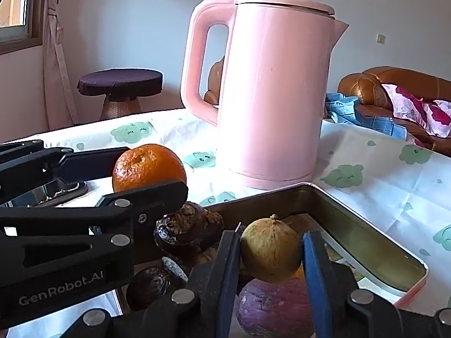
**Question:** Quick one: depth of the purple fruit at 274,313? A rough figure will do.
**Answer:** 15 cm

**Question:** Quick one: depth of the orange at 145,165? A rough figure will do.
**Answer:** 16 cm

**Question:** Quick one: depth of the small brown round fruit at 271,252? A rough figure will do.
**Answer:** 11 cm

**Question:** What's the actual width across the small brown round fruit at 271,252? A rough figure will do.
**Answer:** 3 cm

